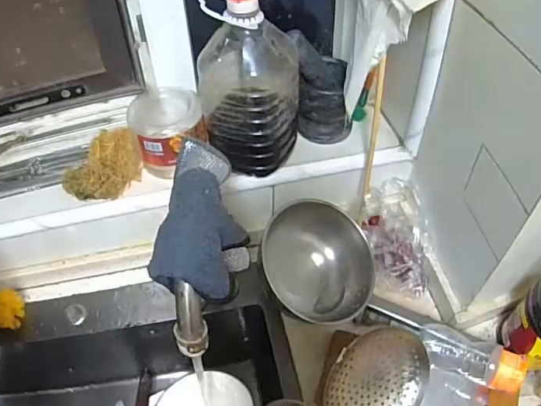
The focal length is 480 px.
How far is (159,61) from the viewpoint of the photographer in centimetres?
65.1

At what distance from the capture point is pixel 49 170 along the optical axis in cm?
69.8

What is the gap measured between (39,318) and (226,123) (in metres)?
0.441

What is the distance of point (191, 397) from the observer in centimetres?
58.3

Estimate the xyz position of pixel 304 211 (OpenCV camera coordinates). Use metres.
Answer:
(0.053, 0.012, 0.739)

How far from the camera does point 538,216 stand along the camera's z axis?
24.33 inches

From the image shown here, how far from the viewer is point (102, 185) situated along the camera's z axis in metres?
0.641

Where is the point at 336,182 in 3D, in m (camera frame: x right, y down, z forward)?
(0.120, -0.037, 0.862)

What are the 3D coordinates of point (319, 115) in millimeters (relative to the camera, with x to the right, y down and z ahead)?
(74, -127, 689)

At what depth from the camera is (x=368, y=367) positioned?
0.594 meters

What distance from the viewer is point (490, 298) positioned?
2.171 feet

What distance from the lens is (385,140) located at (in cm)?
75.5

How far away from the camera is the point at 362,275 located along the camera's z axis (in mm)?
707
